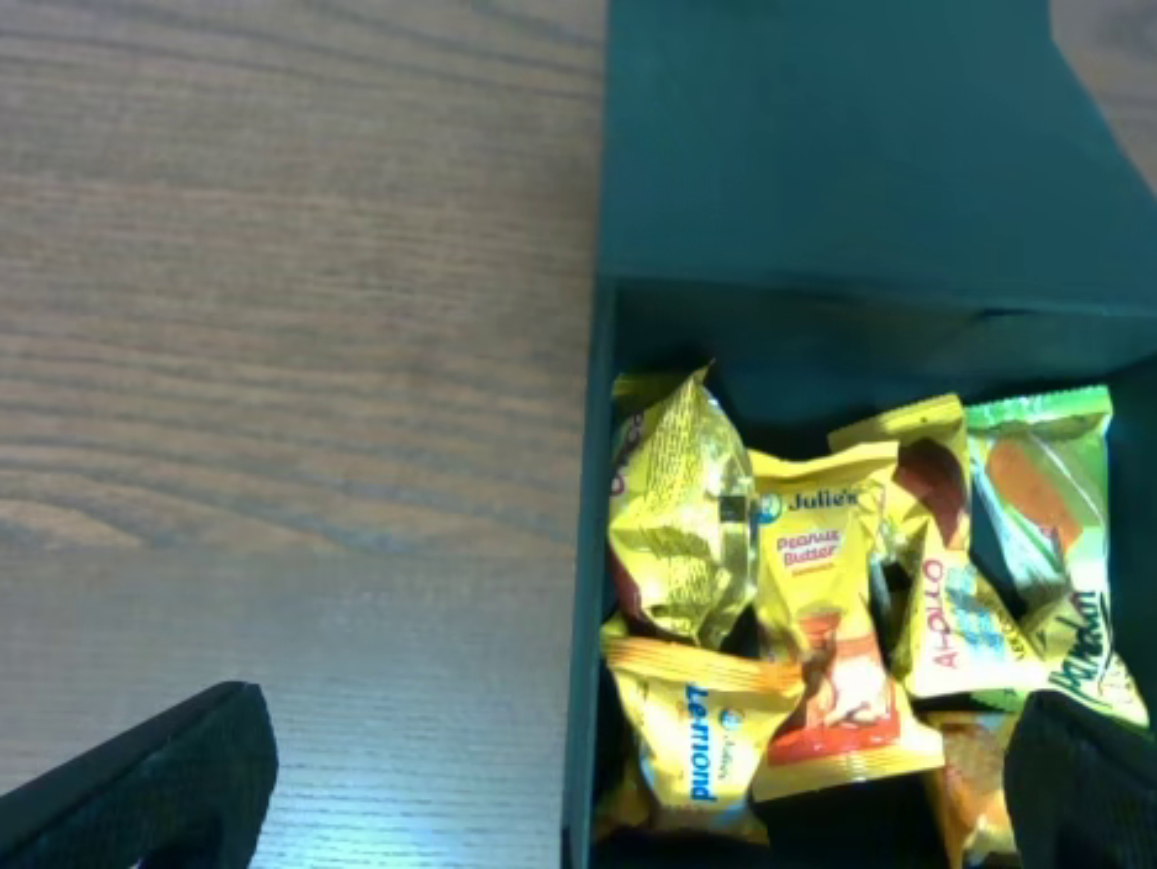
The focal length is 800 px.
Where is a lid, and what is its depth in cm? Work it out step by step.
Position in the image: (862, 146)
Edge pixels: (605, 128), (1129, 162)
Size in pixels = √((1129 − 605)² + (162 − 128)²) = 525 px
Real size ≈ 19.6 cm
Distance = focal length × real size / size in pixels = 800 × 19.6 / 525 = 29.9 cm
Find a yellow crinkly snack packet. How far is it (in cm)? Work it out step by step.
Position in the image: (709, 702)
Edge pixels: (695, 830), (703, 650)
Size in pixels = √((703 − 695)² + (830 − 650)²) = 180 px
Real size ≈ 5.7 cm
Distance = focal length × real size / size in pixels = 800 × 5.7 / 180 = 25.3 cm
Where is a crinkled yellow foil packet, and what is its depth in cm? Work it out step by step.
Position in the image: (682, 494)
Edge pixels: (677, 384), (684, 641)
Size in pixels = √((684 − 677)² + (641 − 384)²) = 257 px
Real size ≈ 8.5 cm
Distance = focal length × real size / size in pixels = 800 × 8.5 / 257 = 26.5 cm
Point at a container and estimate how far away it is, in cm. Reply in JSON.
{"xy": [889, 235], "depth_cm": 25.8}
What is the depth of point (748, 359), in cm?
30.4
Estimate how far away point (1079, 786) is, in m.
0.081
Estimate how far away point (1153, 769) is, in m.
0.072
